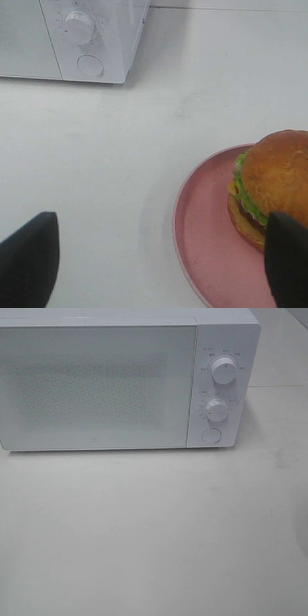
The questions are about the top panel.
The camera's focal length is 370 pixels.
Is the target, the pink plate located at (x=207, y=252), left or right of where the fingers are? Right.
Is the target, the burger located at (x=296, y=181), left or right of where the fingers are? Right.
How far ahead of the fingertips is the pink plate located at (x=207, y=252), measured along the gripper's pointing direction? The pink plate located at (x=207, y=252) is 19.8 cm ahead.
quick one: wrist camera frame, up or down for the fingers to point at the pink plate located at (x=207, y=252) Camera frame says down.
